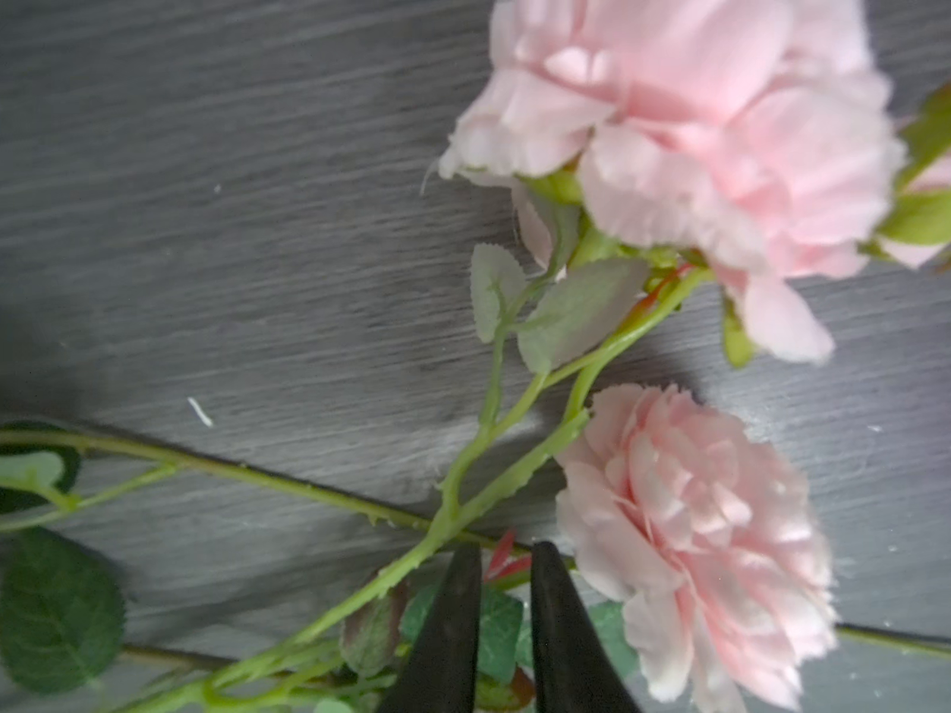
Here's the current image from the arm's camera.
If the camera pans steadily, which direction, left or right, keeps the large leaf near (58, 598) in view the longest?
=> Left
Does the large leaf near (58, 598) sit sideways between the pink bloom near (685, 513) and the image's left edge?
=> Yes
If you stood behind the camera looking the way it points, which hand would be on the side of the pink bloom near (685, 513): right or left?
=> Right
